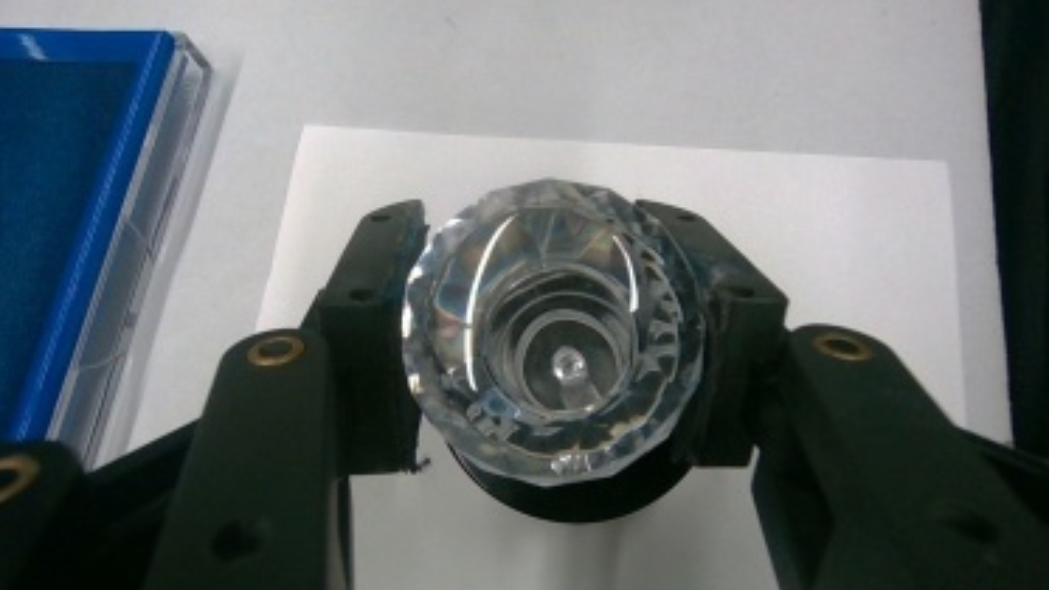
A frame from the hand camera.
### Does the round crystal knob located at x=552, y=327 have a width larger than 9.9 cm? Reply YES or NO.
NO.

